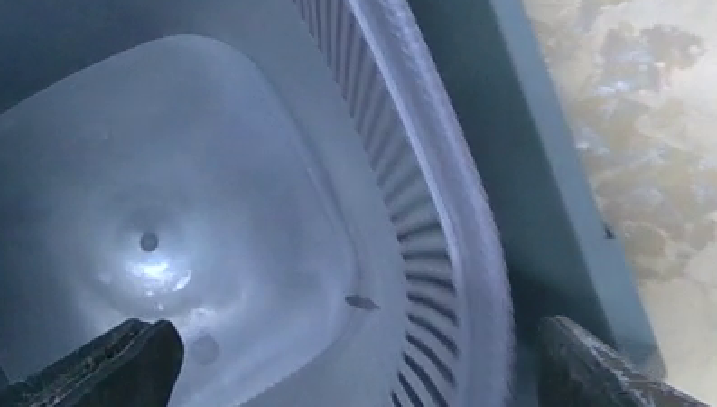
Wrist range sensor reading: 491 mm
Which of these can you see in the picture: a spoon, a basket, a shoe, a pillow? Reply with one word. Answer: Basket
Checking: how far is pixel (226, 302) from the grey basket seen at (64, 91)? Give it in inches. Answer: About 5.7 in, straight-line.
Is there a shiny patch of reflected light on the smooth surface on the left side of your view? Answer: Yes, light is reflecting off the surface there.
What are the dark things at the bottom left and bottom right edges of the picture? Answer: Your gripper's fingers
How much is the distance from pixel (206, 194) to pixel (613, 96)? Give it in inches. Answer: 9.3 in
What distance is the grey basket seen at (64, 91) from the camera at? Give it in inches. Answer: 17.0 in, roughly.
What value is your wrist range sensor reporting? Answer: My wrist range sensor is reporting 491 mm.
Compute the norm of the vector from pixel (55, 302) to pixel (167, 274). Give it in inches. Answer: It's about 2.4 in.
